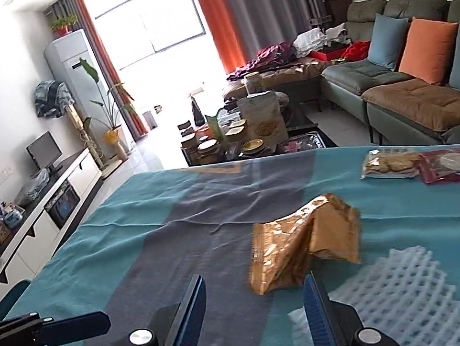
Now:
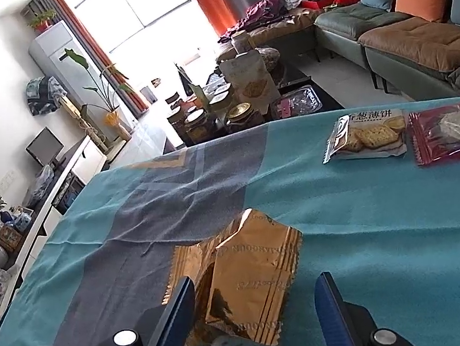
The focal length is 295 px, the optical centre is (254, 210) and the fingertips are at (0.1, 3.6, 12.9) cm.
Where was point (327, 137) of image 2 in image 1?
[362, 162]
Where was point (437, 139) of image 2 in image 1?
[438, 168]
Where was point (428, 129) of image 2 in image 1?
[431, 162]
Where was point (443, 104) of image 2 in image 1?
[441, 148]
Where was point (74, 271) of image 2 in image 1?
[128, 246]
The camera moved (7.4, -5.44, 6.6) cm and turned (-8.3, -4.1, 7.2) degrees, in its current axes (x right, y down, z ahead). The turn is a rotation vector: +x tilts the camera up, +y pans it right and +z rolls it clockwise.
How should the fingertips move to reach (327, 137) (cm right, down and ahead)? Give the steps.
Match in image 1: (362, 162)
Lens distortion: too large to triangulate
Estimated depth ≈ 22.5 cm
Right of the camera ≈ 5.8 cm
Down from the camera ≈ -5.8 cm
From the fingertips = (right, down, depth) − fingertips = (5.8, -5.8, 22.5) − (0.1, 3.6, 12.9) = (5.7, -9.4, 9.6) cm
Would the fingertips close on that exact spot? no
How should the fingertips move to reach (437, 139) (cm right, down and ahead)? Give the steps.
Match in image 1: (438, 168)
Lens distortion: too large to triangulate
Estimated depth ≈ 16.6 cm
Right of the camera ≈ 12.3 cm
Down from the camera ≈ -4.8 cm
From the fingertips = (right, down, depth) − fingertips = (12.3, -4.8, 16.6) − (0.1, 3.6, 12.9) = (12.2, -8.4, 3.7) cm
Would the fingertips close on that exact spot? no
